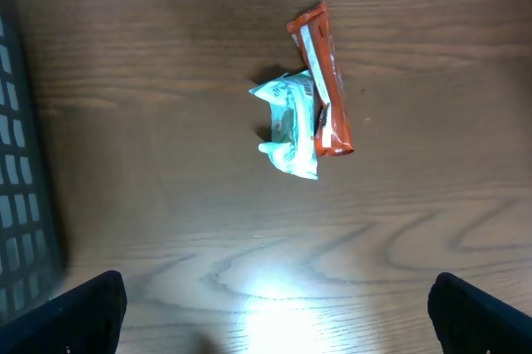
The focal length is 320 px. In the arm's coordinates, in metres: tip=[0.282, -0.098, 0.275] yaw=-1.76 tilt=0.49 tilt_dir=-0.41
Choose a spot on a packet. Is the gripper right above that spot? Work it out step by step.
Packet: pixel (287, 92)
Going straight down, the gripper lands at: (245, 212)
Error right in the picture ≈ 0.040 m
Error up in the picture ≈ 0.130 m
Picture right, in the arm's axes = (cos(yaw), sin(yaw)) = (cos(-1.76), sin(-1.76)) = (-0.188, -0.982)
Picture up, in the arm's axes = (-sin(yaw), cos(yaw)) = (0.982, -0.188)
Move = error right * picture right + error up * picture up = 0.040 * (-0.188, -0.982) + 0.130 * (0.982, -0.188) = (0.120, -0.064) m
Target = tip + move = (0.282, -0.098) + (0.120, -0.064) = (0.402, -0.162) m
Length of the move = sqrt(0.120^2 + (-0.064)^2) = 0.136 m
Lined up (within 0.02 m)? 0.136 >= 0.02, so no
